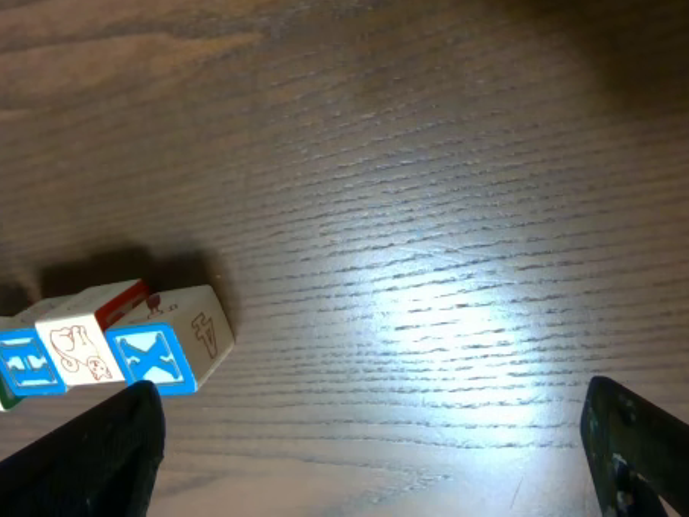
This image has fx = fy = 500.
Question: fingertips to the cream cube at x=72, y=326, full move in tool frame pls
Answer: left 10.7 cm; down 3.2 cm; forward 7.8 cm

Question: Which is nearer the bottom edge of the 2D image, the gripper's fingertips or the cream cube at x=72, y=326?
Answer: the gripper's fingertips

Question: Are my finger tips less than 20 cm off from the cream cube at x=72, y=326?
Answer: yes

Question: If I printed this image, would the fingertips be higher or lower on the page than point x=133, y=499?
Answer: higher

